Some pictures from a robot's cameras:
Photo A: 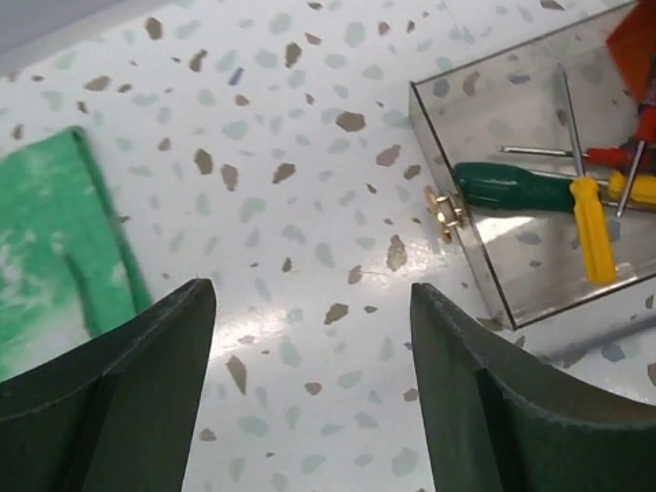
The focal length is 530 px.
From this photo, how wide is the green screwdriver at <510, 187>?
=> 1 in
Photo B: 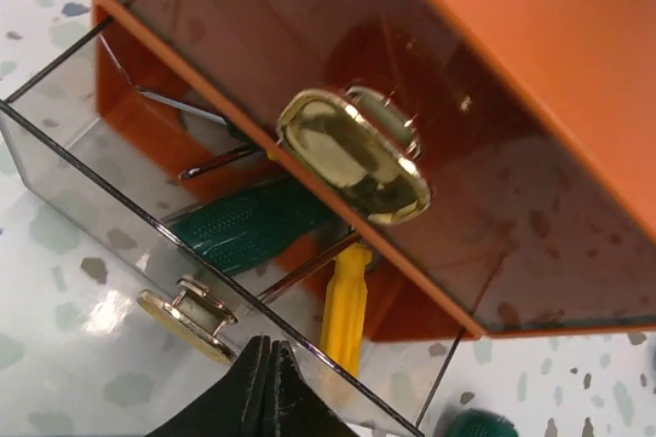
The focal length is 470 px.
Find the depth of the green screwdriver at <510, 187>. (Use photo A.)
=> 14 in
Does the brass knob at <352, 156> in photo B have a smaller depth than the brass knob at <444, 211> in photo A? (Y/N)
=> Y
